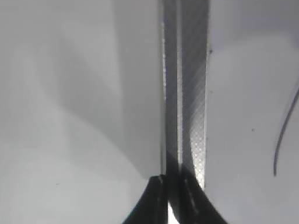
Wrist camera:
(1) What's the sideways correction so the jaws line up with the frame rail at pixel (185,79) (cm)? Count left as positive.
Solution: -0.4
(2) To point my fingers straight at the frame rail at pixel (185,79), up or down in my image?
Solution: up
